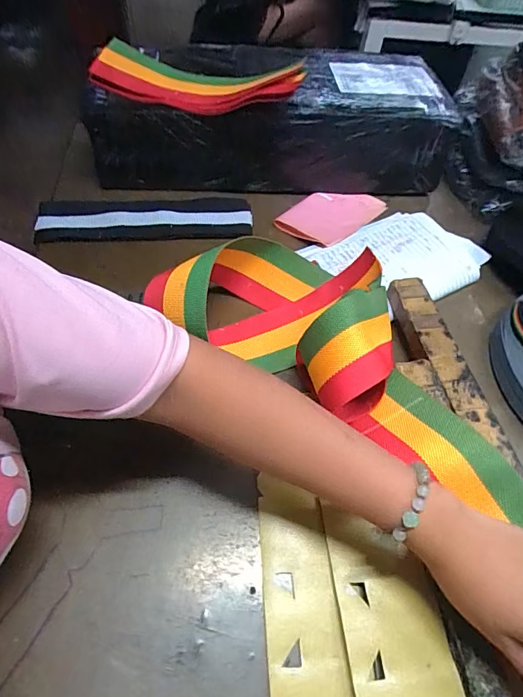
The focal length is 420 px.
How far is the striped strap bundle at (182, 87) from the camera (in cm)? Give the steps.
Endpoints: (89, 65), (295, 91)
Real size ≈ 26.3 cm
Apparent size = √((295 − 89)² + (91 − 65)²) = 208 px
Depth = focal length × real size / apparent size = 420 × 26.3 / 208 = 53.1 cm
